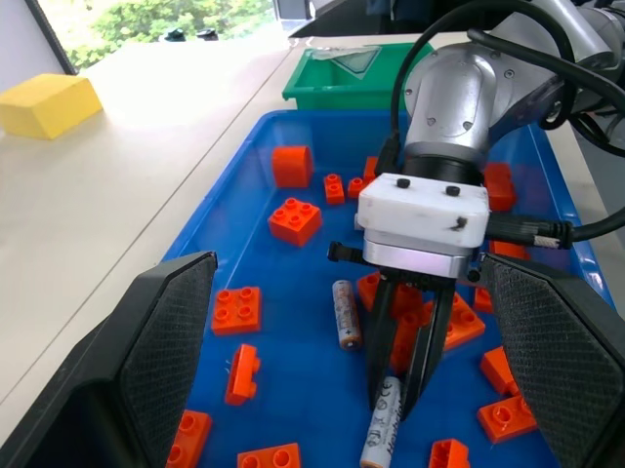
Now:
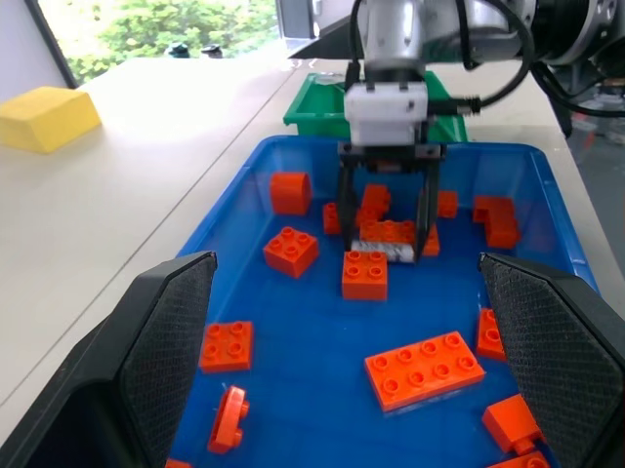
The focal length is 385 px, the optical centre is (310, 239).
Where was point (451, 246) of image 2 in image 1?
hidden
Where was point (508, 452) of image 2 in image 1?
[503, 394]
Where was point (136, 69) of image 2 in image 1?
[133, 54]
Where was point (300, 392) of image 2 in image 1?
[308, 348]
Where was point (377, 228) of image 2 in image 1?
hidden
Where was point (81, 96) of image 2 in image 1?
[82, 81]
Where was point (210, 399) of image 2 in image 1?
[223, 357]
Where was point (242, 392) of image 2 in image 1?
[253, 350]
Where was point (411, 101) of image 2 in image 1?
moved
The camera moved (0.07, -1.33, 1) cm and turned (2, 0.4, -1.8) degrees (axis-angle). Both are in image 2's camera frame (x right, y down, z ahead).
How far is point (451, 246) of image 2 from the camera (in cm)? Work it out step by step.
Same point in image 1: hidden, so can't triangulate
Depth by eye ≈ 29.5 cm
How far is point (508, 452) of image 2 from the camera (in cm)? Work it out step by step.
Same point in image 1: (503, 394)
Lens distortion: small
With the camera's turn undone = (503, 394) rotated by (-2, -0.4, 1.8) degrees = (497, 415)
Shift in y = 415 - 452 = -37 px
Pixels from centre = 415 - 239 = 176 px
Depth = (focal length · move down - pixels from centre · move ahead) / shift = (385 · (-1.33) - 176 · 1) / (-37) = (-512.05 - 176) / (-37) = -688.05 / (-37) = 18.6 cm
